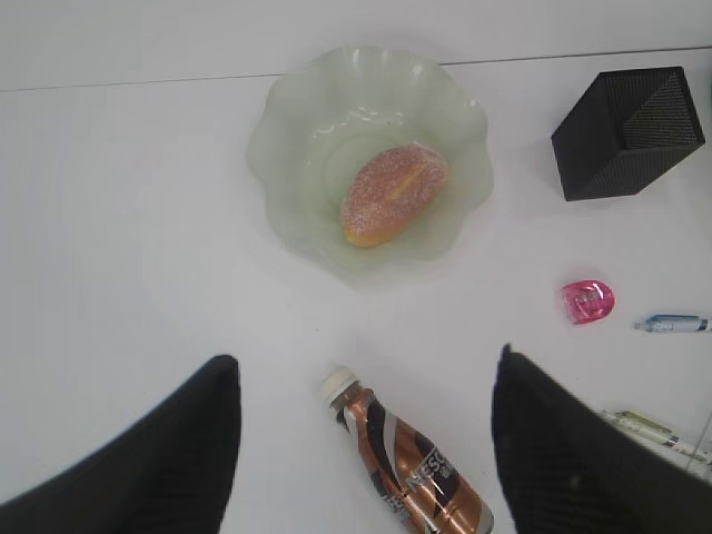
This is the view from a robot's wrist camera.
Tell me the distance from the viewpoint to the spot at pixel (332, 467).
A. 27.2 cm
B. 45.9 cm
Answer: B
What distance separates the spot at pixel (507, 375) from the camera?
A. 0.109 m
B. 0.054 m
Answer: A
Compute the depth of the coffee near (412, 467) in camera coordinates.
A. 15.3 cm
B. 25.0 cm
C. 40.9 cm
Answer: C
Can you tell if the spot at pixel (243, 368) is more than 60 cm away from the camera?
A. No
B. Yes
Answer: A
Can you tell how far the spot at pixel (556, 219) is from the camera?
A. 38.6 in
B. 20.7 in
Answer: B
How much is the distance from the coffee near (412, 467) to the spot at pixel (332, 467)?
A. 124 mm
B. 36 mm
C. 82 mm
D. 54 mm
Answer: C
